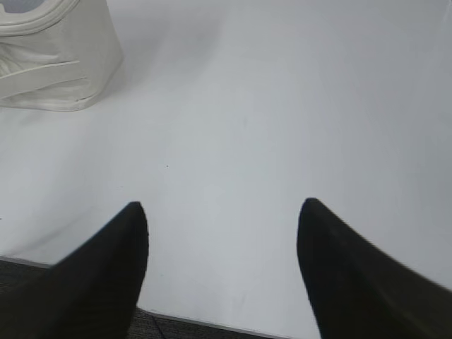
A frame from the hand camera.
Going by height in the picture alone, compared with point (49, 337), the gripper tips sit higher.
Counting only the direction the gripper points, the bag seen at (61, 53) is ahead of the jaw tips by 28 cm.
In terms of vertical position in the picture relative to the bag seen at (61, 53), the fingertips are further down.
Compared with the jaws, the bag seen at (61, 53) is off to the left.
